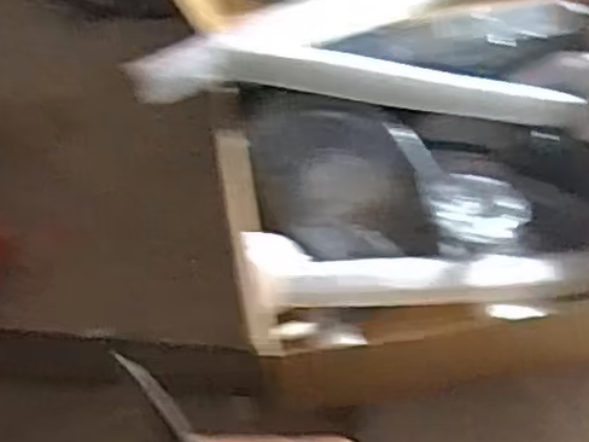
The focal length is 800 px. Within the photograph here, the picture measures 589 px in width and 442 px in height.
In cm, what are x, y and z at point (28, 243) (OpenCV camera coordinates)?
(-22.0, 2.0, 69.0)

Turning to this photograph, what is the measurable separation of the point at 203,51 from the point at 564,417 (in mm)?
403

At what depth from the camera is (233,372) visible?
69.1cm

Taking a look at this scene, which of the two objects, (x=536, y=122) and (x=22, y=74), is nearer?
(x=536, y=122)

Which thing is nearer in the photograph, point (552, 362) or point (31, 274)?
point (552, 362)

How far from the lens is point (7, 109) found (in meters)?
0.779

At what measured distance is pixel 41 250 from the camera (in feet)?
2.268

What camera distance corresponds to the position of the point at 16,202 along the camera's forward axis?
2.310 ft

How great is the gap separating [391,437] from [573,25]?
15.21 inches

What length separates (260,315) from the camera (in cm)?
58.0

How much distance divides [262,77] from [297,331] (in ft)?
0.676

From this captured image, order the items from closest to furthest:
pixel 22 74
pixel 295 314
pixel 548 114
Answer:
pixel 295 314, pixel 548 114, pixel 22 74

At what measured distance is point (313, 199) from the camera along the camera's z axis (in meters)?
0.652

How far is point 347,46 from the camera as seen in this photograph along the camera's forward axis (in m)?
0.674

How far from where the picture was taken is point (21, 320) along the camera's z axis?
2.164ft

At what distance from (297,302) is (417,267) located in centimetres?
10.3

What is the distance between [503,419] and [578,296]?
0.113 m

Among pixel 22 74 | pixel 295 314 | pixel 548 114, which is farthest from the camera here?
pixel 22 74

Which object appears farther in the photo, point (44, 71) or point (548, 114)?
point (44, 71)

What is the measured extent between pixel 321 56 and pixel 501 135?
6.46 inches

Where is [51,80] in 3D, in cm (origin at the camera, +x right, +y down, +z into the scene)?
(-23.5, -13.6, 81.1)

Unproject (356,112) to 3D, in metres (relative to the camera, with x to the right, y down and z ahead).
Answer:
(0.052, -0.089, 0.661)

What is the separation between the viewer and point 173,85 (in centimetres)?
66.2
